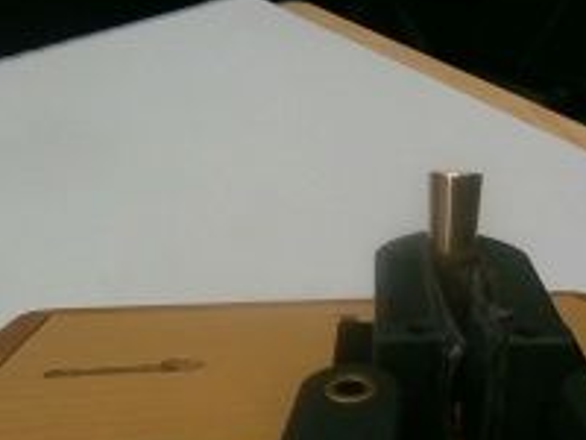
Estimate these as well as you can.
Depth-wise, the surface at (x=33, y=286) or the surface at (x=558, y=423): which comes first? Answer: surface at (x=558, y=423)
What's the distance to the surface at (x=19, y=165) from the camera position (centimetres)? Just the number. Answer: 44.2
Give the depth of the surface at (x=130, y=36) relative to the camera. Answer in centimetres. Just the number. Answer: 60.4
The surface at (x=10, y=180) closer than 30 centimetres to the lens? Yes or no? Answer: no
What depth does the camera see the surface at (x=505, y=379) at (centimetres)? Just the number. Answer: 6.9
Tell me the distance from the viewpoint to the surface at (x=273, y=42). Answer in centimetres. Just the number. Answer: 57.9
